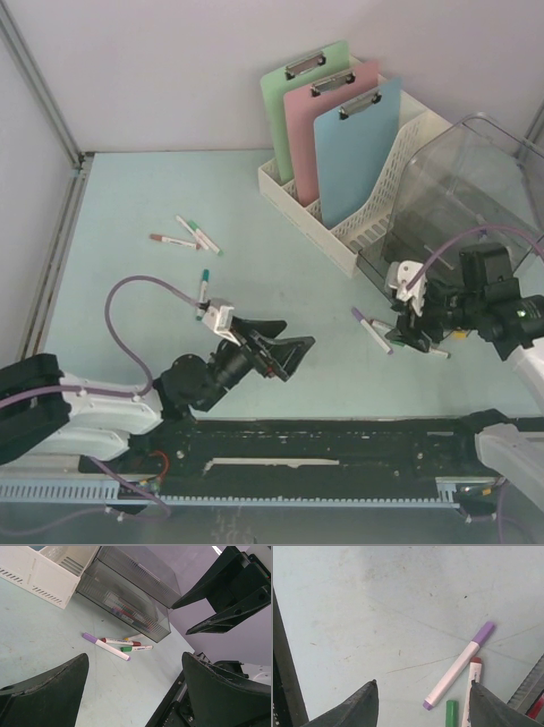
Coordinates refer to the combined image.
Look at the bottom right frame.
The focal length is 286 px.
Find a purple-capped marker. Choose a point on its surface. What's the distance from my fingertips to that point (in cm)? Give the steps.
Where the fingertips would meet: at (423, 688), depth ≈ 14.9 cm
Purple-capped marker: at (459, 665), depth ≈ 32.1 cm
Forward = object depth − fingertip depth = 32.1 − 14.9 = 17.2 cm
Right of the fingertips ≈ 3.9 cm
Down from the fingertips ≈ -0.5 cm
Distance = √(forward² + right² + down²) = √(17.2² + 3.9² + (-0.5)²) = 17.6 cm
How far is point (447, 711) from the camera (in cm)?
31.7
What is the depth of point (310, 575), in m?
0.316
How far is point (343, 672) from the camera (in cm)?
31.3
